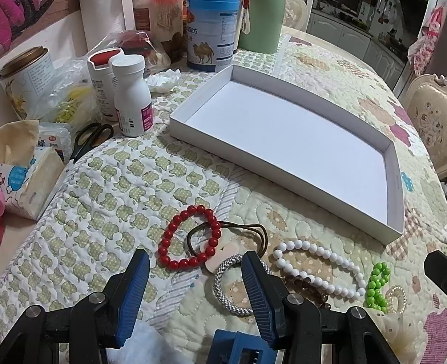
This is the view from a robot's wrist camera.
Measured from the camera, the spot at column 276, row 61 is 0.511 m away.
The segment joining the spot at column 132, row 136 and the spot at column 250, row 192 has a length of 0.176 m.
The range from the camera to the spot at column 132, row 136 is 0.287 m.
Judging by eye, the spot at column 298, row 39 is 0.724 m from the camera.
Between the spot at column 250, row 192 and the spot at column 268, row 35, the nearer to the camera turns out to be the spot at column 250, row 192.
The spot at column 287, row 212 sits 0.249 m from the camera.
In camera coordinates, the spot at column 322, row 60 has a depth of 0.597 m.
The spot at column 322, row 60 and the spot at column 298, row 39 sit about 0.219 m from each other.
